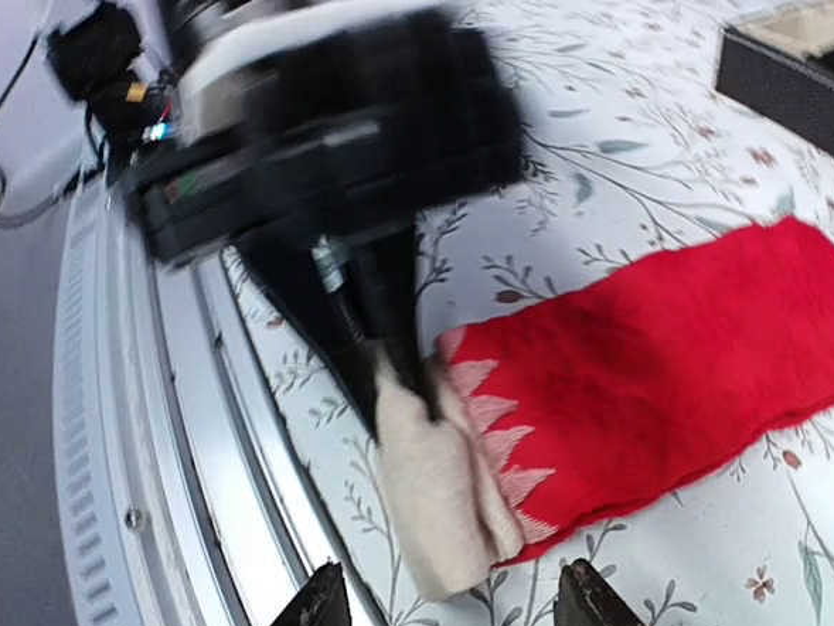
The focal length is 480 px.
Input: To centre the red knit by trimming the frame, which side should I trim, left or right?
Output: left
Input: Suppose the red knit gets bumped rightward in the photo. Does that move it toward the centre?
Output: no
